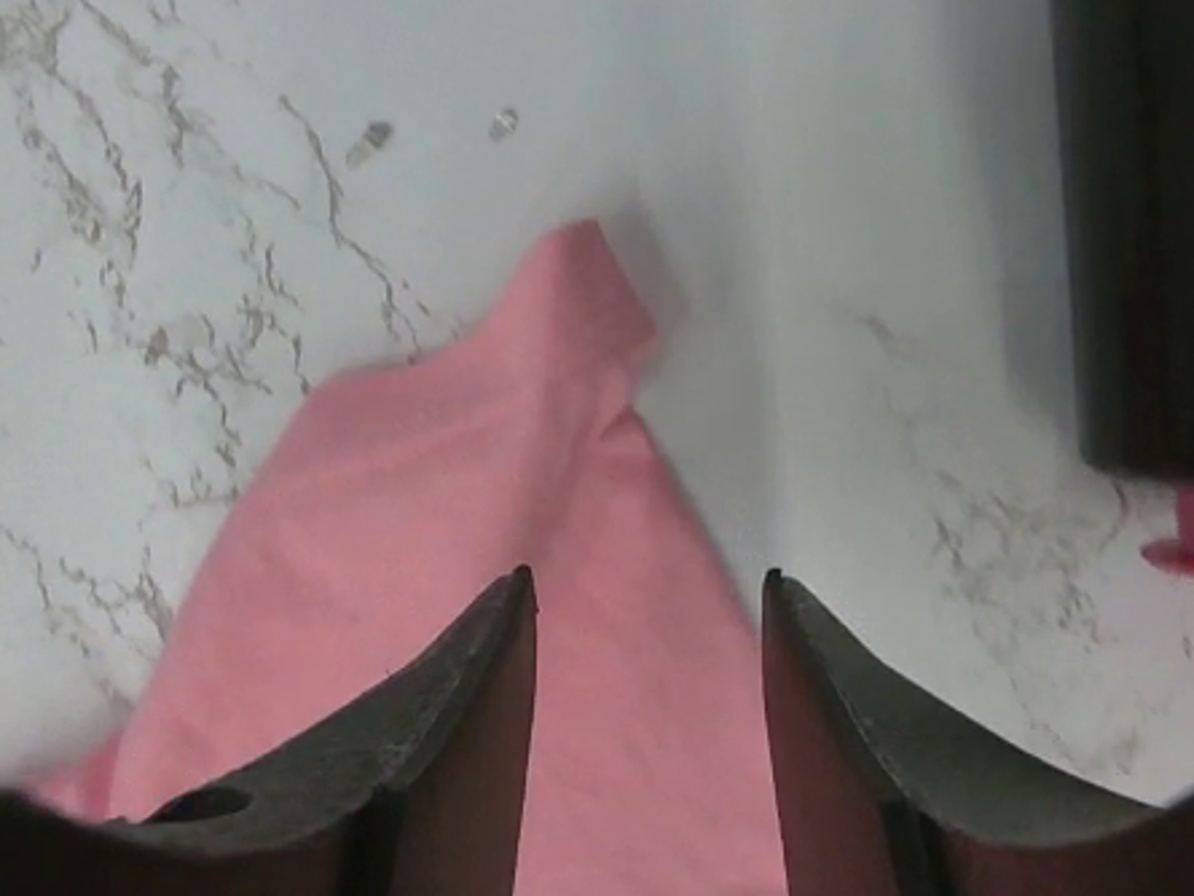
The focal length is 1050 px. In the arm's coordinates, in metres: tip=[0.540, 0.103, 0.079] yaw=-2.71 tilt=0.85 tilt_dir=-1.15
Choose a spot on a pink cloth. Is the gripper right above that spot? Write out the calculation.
Pink cloth: at (495, 454)
Going straight down, the gripper lands at: (647, 559)
Gap right in the picture ~ -0.028 m
Gap up in the picture ~ 0.021 m
Picture right, in the arm's axes = (cos(yaw), sin(yaw)) = (cos(-2.71), sin(-2.71)) = (-0.908, -0.418)
Picture up, in the arm's axes = (-sin(yaw), cos(yaw)) = (0.418, -0.908)
Move = gap right * picture right + gap up * picture up = -0.028 * (-0.908, -0.418) + 0.021 * (0.418, -0.908) = (0.034, -0.007) m
Goal = tip + move = (0.540, 0.103) + (0.034, -0.007) = (0.574, 0.096) m
Distance to move = sqrt(0.034**2 + (-0.007)**2) = 0.035 m
Lined up (within 0.02 m)? 0.035 >= 0.02, so no
